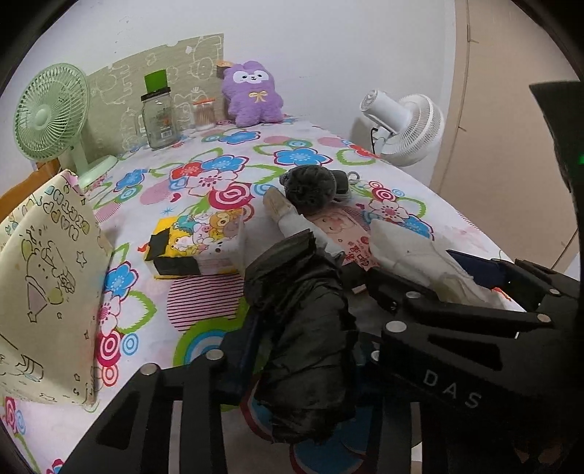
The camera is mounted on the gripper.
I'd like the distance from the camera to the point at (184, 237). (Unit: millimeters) 146 mm
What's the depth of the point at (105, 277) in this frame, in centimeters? 14.9 cm
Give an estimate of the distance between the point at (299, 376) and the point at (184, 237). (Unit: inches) 4.8 in
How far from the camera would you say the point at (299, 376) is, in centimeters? 7.0 cm
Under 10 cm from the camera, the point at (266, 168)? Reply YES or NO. NO
